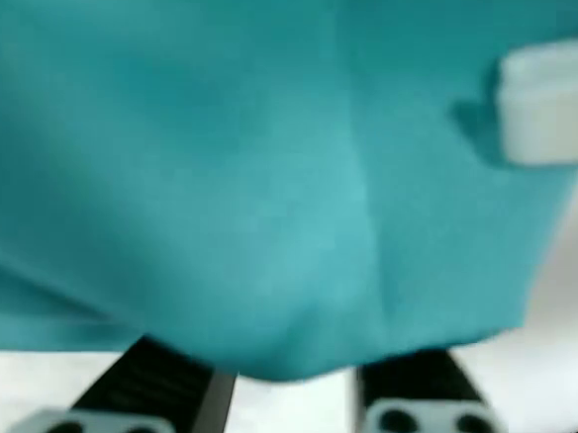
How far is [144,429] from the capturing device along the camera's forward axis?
71 mm

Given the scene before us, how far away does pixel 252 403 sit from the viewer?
16.6 cm

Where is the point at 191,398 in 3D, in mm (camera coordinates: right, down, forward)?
(-18, 34, 84)

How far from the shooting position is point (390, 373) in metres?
0.09

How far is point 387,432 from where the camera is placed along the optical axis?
0.243ft

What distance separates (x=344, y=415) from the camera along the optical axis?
7.01 inches

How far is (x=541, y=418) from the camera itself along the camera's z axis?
7.77 inches

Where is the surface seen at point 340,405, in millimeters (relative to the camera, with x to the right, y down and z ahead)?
(20, 73, 173)

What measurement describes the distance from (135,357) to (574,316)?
14.1 centimetres

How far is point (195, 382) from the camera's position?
89 mm

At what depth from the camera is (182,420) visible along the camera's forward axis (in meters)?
0.08

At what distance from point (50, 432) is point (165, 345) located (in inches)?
1.23

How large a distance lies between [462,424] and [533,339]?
0.10 metres

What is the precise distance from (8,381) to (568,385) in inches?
8.13

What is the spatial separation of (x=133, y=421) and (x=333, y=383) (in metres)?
0.10

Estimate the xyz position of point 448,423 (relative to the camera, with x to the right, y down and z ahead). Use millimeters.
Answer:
(26, 34, 74)

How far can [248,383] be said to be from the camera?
0.16m
